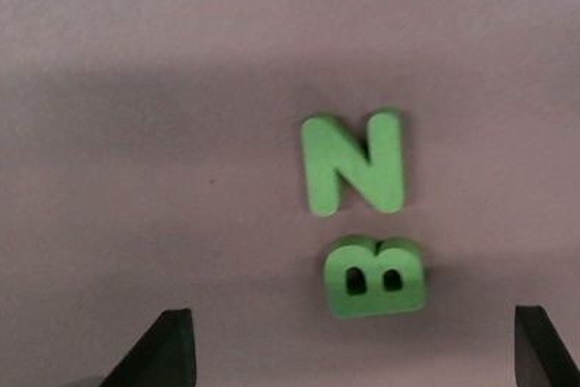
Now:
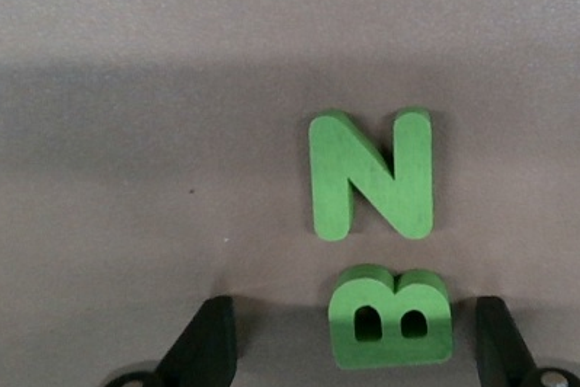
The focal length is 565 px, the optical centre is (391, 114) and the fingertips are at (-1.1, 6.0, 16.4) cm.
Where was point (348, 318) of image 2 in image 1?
[339, 278]
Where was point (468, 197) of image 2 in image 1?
[433, 177]
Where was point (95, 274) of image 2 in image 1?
[138, 249]
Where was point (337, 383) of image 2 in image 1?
[334, 329]
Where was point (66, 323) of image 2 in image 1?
[117, 290]
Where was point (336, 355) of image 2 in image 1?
[332, 307]
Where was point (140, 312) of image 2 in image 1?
[175, 278]
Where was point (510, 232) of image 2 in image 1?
[470, 204]
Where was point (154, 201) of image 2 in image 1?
[183, 190]
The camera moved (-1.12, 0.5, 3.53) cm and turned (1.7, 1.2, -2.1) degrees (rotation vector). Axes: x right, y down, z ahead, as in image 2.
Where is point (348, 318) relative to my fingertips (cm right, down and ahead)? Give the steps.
Same point in image 1: (339, 278)
Lens distortion: small
Without the rotation = (339, 278) rotated by (-1.7, -1.2, 2.1) degrees = (320, 294)
Parallax in x = 320 − 348 = -28 px
Pixels from centre = 320 − 391 = -71 px
Depth = (focal length × move right − pixels from centre × move ahead) ÷ parallax = (565 × (-1.12) − (-71) × 3.53) ÷ (-28) = (-632.8 − (-250.63)) ÷ (-28) = -382.17 ÷ (-28) = 13.6 cm
Right of the camera = (x − centre x) × depth ÷ focal length = (348 − 391) × 13.6 ÷ 565 = -1.0 cm
Down from the camera = (y − centre y) × depth ÷ focal length = (318 − 114) × 13.6 ÷ 565 = 4.9 cm
Offset = (right, down, depth) − fingertips = (-1.0, 4.9, 13.6) − (-1.1, 6.0, 16.4) = (0.1, -1.1, -2.8) cm
If I closed now, would that point be between the fingertips? maybe
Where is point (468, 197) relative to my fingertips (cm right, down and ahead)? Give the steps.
Same point in image 1: (433, 177)
Lens distortion: small
Without the rotation = (433, 177) rotated by (-1.7, -1.2, 2.1) degrees = (419, 195)
Parallax in x = 419 − 468 = -49 px
Pixels from centre = 419 − 391 = 28 px
Depth = (focal length × move right − pixels from centre × move ahead) ÷ parallax = (565 × (-1.12) − 28 × 3.53) ÷ (-49) = (-632.8 − 98.84) ÷ (-49) = -731.64 ÷ (-49) = 14.9 cm
Right of the camera = (x − centre x) × depth ÷ focal length = (468 − 391) × 14.9 ÷ 565 = 2.0 cm
Down from the camera = (y − centre y) × depth ÷ focal length = (197 − 114) × 14.9 ÷ 565 = 2.2 cm
Offset = (right, down, depth) − fingertips = (2.0, 2.2, 14.9) − (-1.1, 6.0, 16.4) = (3.1, -3.8, -1.5) cm
If I closed now, would that point be between the fingertips? no
